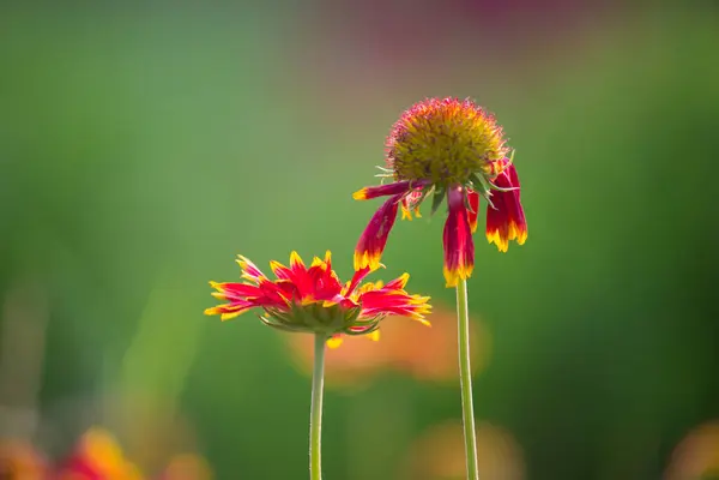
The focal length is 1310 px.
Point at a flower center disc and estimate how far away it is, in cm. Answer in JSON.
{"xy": [445, 142], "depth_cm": 33.1}
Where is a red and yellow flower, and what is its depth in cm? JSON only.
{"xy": [318, 300], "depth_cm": 30.4}
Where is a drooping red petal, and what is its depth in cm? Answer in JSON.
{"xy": [458, 239], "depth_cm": 31.2}
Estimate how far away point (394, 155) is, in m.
0.337
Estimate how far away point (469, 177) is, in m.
0.326
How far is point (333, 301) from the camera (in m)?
0.301
